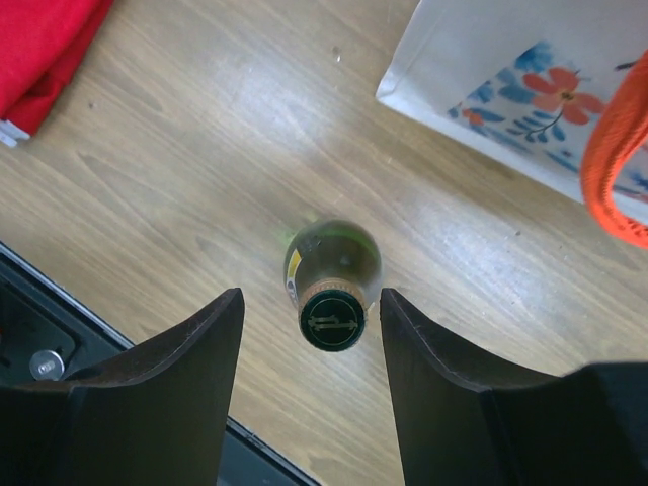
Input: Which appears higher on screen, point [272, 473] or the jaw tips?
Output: the jaw tips
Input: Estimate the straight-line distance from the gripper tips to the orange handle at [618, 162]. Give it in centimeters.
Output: 13.0 cm
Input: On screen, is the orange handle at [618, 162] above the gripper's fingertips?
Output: yes
